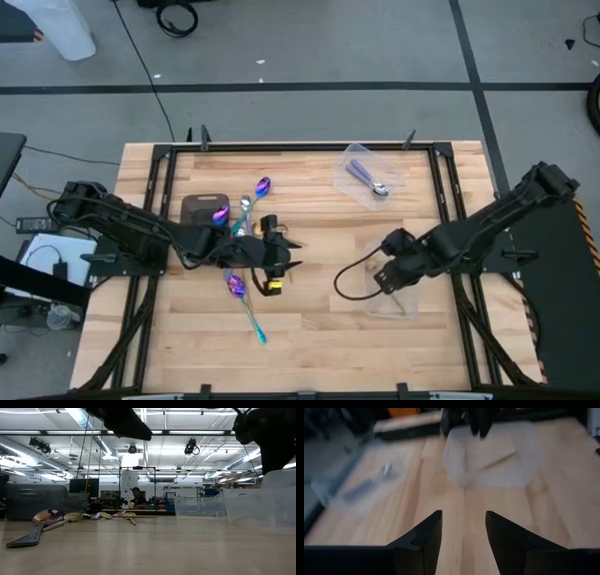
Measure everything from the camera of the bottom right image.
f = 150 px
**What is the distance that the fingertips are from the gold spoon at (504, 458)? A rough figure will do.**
About 0.33 m straight-line.

